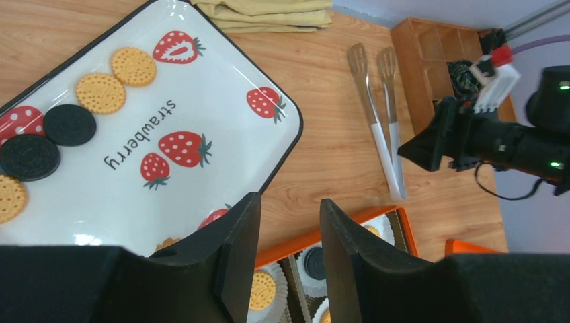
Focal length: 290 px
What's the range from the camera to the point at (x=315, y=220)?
44.7cm.
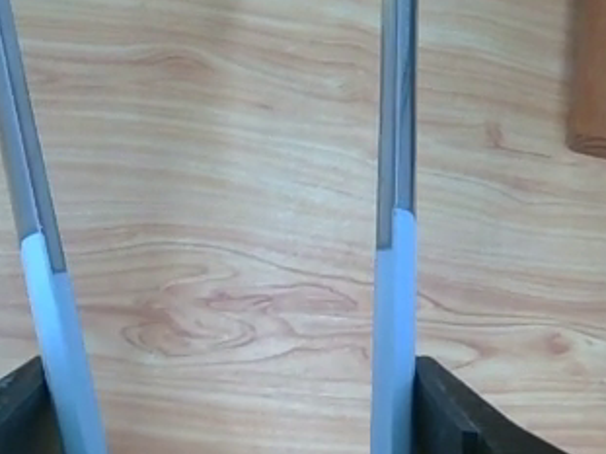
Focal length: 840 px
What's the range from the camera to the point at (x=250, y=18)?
27.9cm.
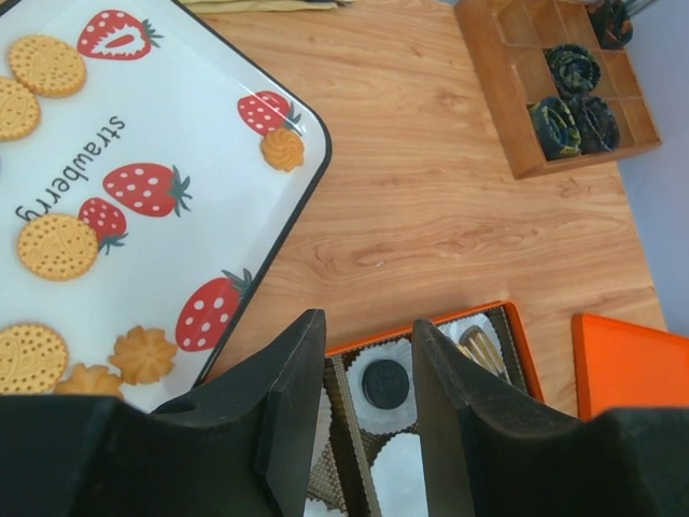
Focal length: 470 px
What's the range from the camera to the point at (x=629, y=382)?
62.9cm.
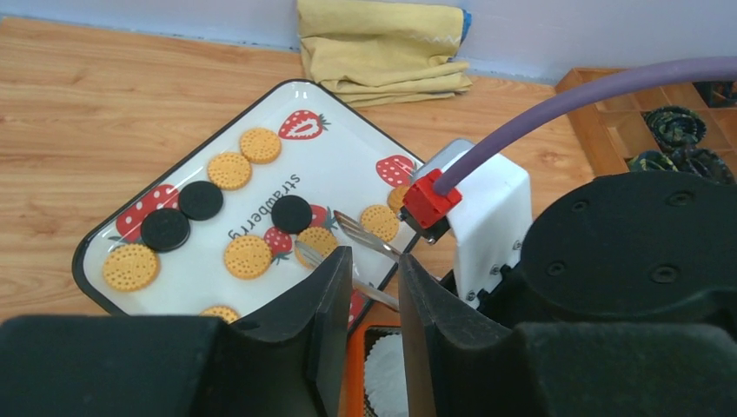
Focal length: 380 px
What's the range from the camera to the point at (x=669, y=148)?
57.1cm.
